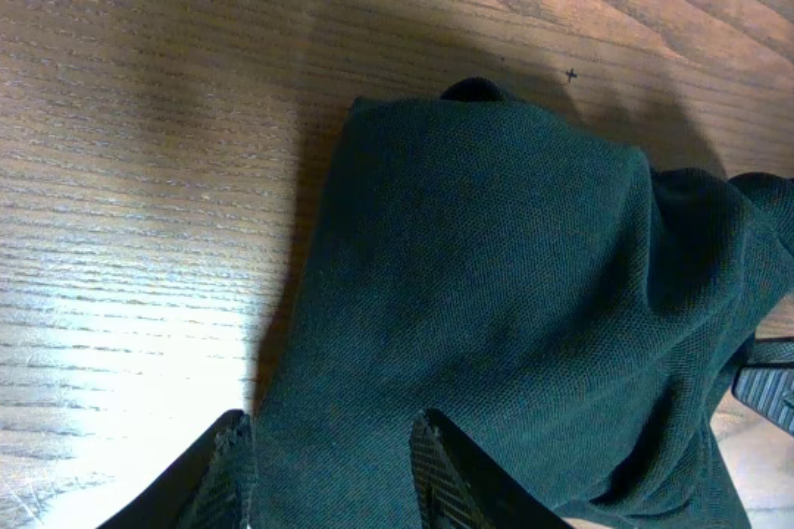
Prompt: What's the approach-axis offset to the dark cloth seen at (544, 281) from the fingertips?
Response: Approximately 48 mm.

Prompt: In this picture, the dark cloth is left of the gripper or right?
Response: Right.

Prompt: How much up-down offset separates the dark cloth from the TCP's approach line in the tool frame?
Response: Just 9 mm up.

